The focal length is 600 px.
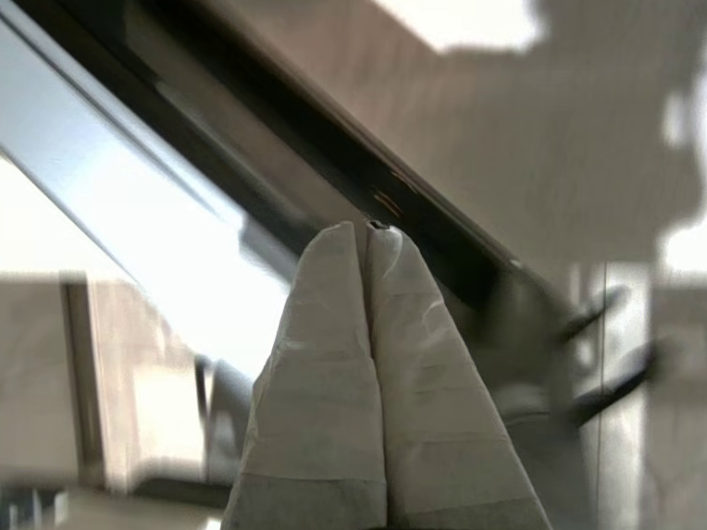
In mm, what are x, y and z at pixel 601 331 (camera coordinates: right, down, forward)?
(152, 42, 382)

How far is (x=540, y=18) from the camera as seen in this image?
1.172 ft

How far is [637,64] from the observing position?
1.139 ft

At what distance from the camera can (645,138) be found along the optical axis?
35.3 cm

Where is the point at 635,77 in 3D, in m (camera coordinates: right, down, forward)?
(0.156, -0.105, 0.349)

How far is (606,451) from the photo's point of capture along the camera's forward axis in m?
0.397

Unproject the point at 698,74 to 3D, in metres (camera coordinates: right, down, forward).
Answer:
(0.185, -0.103, 0.339)

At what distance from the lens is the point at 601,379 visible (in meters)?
0.389

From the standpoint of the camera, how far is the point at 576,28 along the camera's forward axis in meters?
0.353

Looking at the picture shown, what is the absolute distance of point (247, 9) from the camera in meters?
0.406

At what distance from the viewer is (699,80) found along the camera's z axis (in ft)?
1.115

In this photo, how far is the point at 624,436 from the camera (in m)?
0.392
